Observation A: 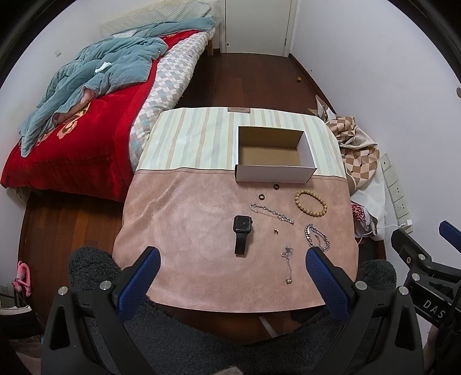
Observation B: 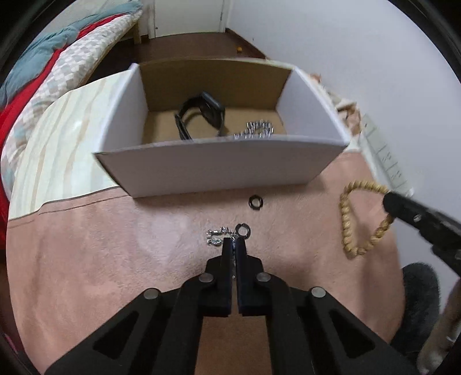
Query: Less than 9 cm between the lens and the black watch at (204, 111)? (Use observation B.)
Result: No.
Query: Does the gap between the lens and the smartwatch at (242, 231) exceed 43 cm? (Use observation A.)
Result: No.
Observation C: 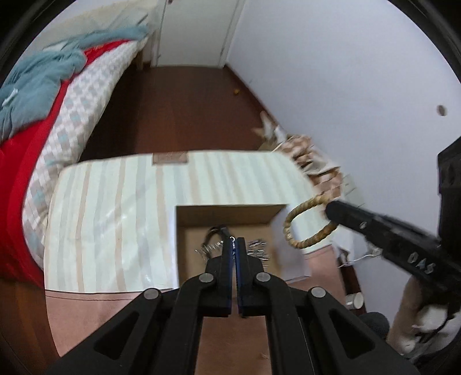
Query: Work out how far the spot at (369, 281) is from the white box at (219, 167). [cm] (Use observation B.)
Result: My estimate is 20.6 cm.
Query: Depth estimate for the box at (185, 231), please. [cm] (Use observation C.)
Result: The box at (185, 231) sits about 27.1 cm away.
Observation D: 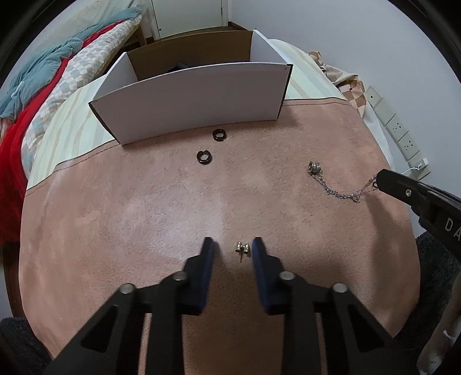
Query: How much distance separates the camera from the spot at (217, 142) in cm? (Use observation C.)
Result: Estimated at 105.4 cm.
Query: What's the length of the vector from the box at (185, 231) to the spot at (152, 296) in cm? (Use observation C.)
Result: ~21.3 cm
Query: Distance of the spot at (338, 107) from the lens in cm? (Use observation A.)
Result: Roughly 106.6 cm.
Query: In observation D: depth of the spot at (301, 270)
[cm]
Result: 11.9 cm.
